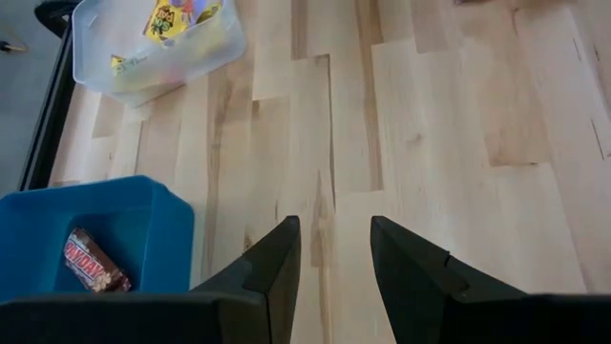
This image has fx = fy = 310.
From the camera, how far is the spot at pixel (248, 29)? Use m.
approximately 0.371 meters
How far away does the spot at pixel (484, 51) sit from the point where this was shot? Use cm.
approximately 28.5 centimeters
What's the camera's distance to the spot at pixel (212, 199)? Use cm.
approximately 31.3 centimeters
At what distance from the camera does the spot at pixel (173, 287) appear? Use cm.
approximately 26.4 centimeters
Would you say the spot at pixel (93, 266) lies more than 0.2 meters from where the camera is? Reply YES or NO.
YES
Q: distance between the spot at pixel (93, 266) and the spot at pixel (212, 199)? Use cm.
approximately 13.2 centimeters
